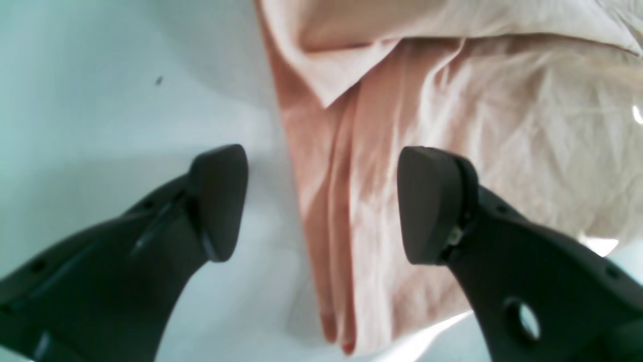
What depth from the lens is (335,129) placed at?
116 millimetres

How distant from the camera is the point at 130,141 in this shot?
10.8 cm

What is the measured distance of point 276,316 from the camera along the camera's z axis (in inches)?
4.94

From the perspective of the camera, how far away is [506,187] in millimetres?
139

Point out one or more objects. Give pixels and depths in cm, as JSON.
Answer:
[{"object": "T-shirt", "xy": [362, 211], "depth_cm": 11.6}]

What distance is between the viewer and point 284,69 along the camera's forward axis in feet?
0.39

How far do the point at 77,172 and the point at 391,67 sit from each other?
0.14m

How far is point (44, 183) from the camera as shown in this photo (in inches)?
4.03

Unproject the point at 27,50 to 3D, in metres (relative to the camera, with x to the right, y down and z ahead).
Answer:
(-0.112, -0.050, 0.099)

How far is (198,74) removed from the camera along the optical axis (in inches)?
4.45

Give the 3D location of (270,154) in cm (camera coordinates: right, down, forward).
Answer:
(-2.5, -1.3, 12.1)

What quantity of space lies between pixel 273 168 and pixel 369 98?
0.05 metres

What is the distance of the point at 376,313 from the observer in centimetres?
13.5

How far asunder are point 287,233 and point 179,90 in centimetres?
7.5

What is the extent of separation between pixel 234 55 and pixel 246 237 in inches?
3.09
